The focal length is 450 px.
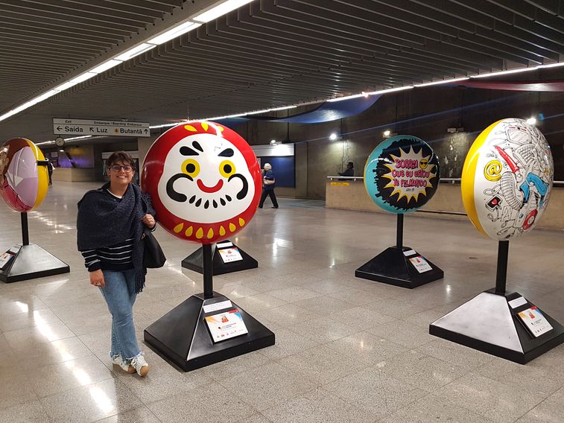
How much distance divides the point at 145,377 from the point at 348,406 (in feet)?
4.64

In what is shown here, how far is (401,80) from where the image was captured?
9.19 m

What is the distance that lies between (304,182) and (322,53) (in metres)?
11.6

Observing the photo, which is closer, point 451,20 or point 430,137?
point 451,20

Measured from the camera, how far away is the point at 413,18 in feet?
18.1

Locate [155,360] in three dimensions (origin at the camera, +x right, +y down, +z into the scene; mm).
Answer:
(-968, 1136, 3414)

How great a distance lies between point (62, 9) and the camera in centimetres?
495

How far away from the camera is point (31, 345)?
370 cm

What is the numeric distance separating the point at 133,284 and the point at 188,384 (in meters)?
0.77

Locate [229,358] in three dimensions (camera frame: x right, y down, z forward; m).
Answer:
(-0.40, 1.13, 3.42)

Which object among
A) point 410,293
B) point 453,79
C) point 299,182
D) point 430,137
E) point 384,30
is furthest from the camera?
point 299,182

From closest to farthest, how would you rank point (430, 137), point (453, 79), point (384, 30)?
1. point (384, 30)
2. point (453, 79)
3. point (430, 137)

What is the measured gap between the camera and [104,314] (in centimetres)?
439

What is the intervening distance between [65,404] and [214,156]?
6.15 ft

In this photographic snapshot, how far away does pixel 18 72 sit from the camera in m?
8.06

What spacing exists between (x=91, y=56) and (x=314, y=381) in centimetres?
631

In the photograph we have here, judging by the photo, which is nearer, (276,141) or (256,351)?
(256,351)

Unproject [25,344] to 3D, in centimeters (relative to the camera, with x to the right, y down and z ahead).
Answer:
(-213, 111, 371)

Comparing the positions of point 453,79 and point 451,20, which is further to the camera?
point 453,79

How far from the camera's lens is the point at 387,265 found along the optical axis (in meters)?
5.55

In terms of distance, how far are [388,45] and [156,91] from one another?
5.62 meters

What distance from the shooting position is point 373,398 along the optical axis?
283 centimetres

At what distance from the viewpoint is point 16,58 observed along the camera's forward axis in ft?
23.1
